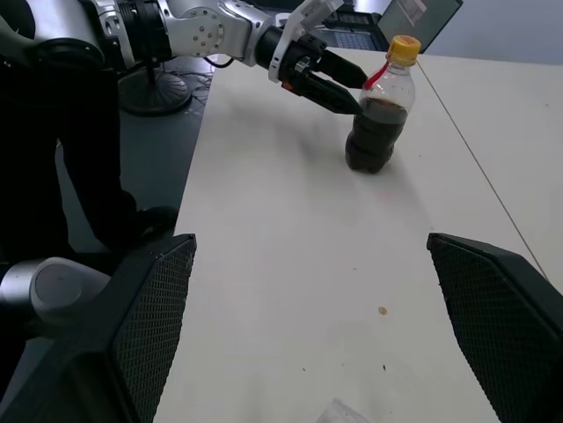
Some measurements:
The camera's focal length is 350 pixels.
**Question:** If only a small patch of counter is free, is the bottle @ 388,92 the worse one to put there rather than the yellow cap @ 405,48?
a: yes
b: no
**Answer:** a

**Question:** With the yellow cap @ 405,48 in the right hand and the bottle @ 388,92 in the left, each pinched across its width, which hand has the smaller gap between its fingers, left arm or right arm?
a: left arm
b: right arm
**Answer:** b

